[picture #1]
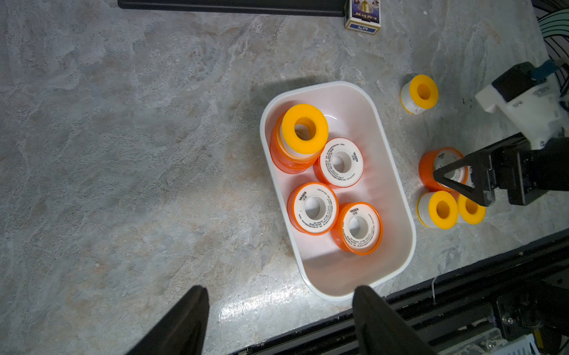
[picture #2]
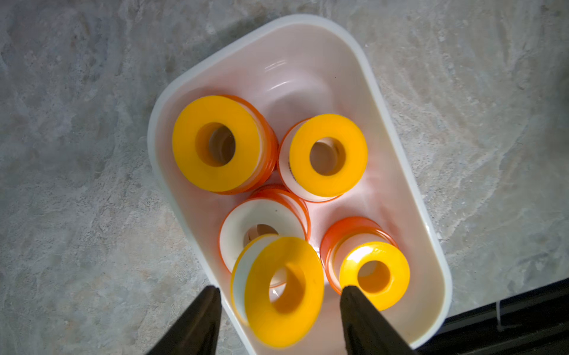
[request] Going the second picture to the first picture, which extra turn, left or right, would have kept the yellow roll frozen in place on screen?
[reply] Right.
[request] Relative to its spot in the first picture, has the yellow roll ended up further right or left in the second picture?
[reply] Left.
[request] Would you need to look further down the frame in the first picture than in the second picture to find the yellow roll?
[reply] Yes.
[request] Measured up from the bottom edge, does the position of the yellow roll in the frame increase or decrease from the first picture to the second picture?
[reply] Increase.
